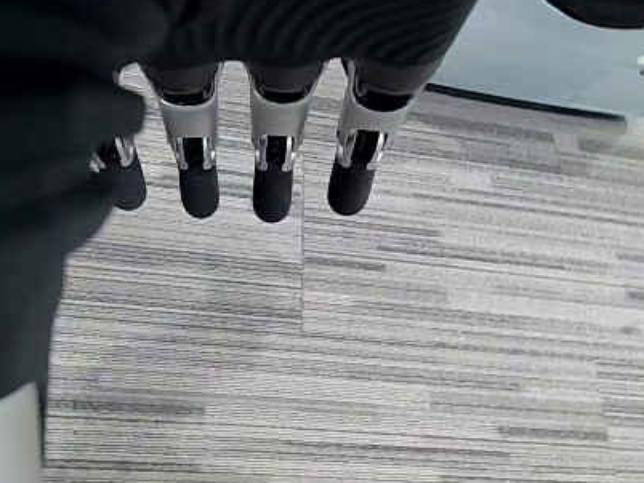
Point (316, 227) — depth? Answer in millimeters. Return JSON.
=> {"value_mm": 776}
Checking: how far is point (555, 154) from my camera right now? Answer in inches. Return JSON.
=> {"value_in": 39.2}
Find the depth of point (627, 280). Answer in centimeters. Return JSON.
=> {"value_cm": 92.9}
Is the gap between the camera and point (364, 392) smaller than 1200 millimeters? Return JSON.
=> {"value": true}
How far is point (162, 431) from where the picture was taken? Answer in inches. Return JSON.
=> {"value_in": 22.8}
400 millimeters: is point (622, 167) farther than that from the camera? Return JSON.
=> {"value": true}
